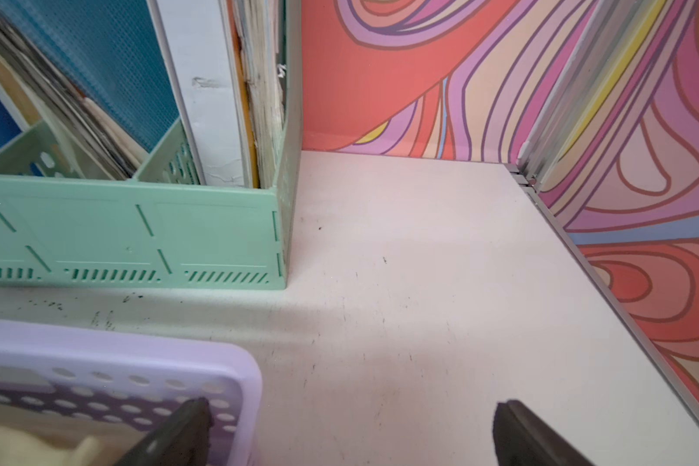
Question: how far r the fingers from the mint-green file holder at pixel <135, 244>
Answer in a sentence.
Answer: Measured from the fingertips, the mint-green file holder at pixel <135, 244> is 19.6 centimetres away.

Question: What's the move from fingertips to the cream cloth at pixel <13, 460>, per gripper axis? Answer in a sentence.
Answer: Measured from the fingertips in the gripper frame, the cream cloth at pixel <13, 460> lies 10.8 centimetres left, 0.7 centimetres down and 1.0 centimetres back.

